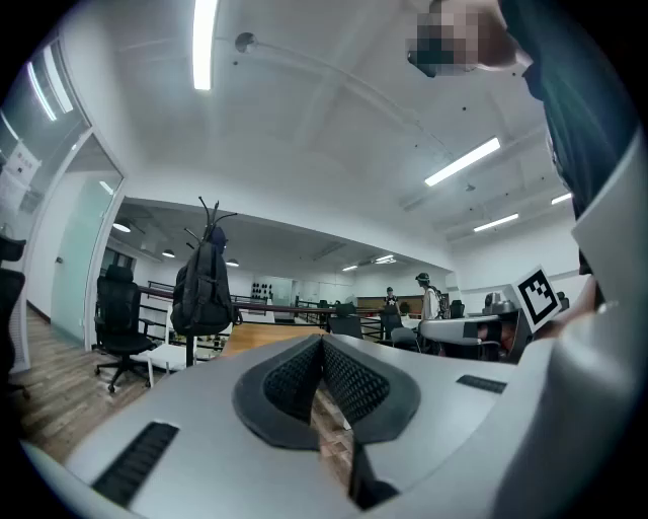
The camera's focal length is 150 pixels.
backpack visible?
yes
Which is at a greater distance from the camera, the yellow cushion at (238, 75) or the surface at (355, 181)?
I don't see the yellow cushion anywhere in the frame.
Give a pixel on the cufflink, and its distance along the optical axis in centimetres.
I don't see the cufflink anywhere in the frame.
